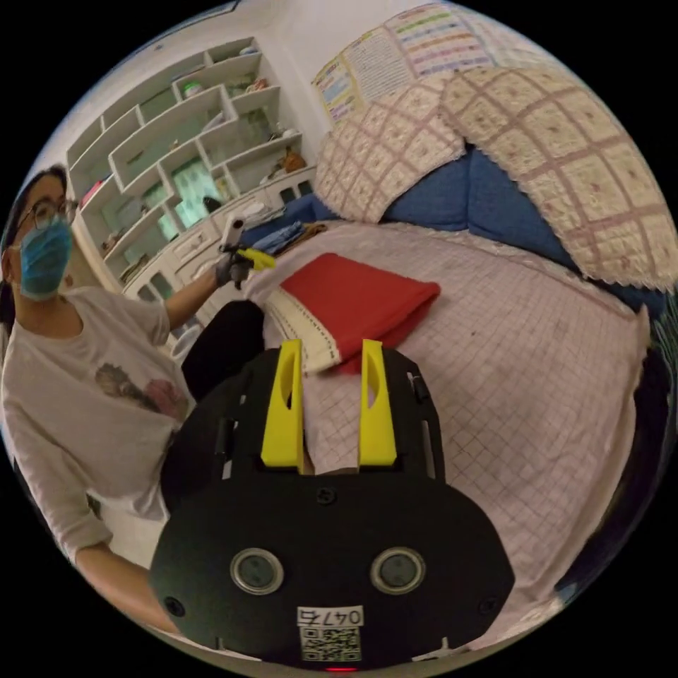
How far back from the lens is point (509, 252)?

408 mm.

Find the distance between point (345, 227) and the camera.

963 mm.

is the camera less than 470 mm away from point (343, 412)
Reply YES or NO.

YES.

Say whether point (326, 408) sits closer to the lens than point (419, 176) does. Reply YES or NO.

YES.

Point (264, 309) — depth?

632 mm.

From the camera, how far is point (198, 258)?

1449 mm.

